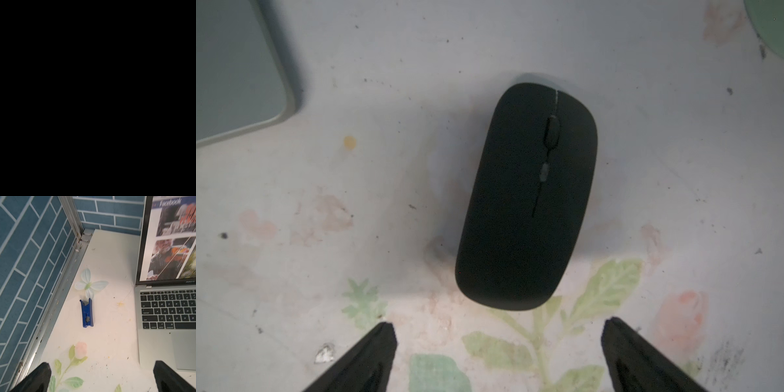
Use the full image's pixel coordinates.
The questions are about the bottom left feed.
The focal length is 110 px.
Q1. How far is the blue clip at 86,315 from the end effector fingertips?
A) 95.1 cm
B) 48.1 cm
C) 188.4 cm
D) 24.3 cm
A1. D) 24.3 cm

